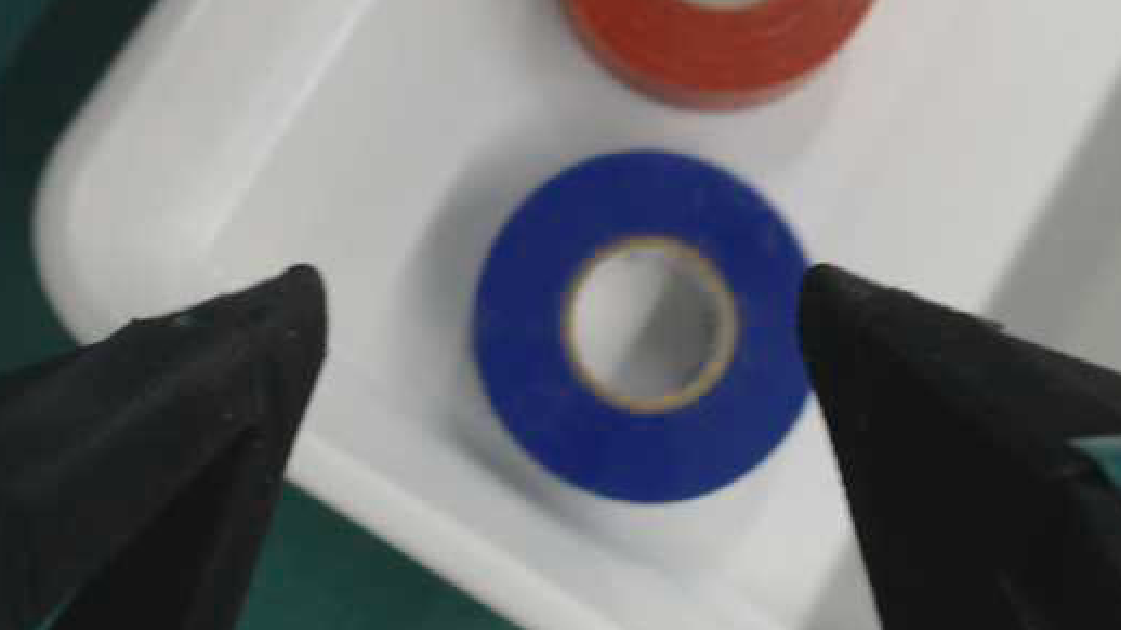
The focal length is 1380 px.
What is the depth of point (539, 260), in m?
0.294
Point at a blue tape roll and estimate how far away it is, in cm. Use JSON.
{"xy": [615, 451], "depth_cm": 28.7}
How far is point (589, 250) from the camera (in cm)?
29.5
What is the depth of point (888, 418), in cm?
13.4
